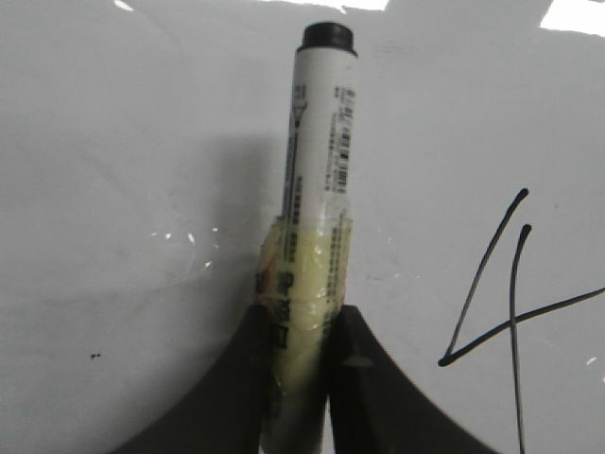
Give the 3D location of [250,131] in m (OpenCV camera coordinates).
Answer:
(-0.016, -0.024, 0.146)

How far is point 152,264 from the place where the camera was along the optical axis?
136 mm

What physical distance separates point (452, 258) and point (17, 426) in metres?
0.14

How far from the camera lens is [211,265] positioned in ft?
0.47

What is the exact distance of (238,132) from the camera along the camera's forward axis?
0.475 ft

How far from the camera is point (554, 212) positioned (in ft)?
0.63

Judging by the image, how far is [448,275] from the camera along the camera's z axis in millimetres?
171

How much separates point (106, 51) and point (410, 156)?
0.10m

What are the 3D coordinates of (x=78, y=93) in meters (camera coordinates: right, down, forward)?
(-0.062, -0.032, 0.130)

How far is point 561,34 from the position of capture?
0.20 metres

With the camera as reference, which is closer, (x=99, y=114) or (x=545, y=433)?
(x=99, y=114)

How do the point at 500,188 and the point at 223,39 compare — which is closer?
the point at 223,39

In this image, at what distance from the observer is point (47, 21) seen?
0.416 ft

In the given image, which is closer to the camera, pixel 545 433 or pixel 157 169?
pixel 157 169

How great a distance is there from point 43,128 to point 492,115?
0.15m

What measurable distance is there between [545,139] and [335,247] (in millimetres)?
133

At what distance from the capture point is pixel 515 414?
181mm
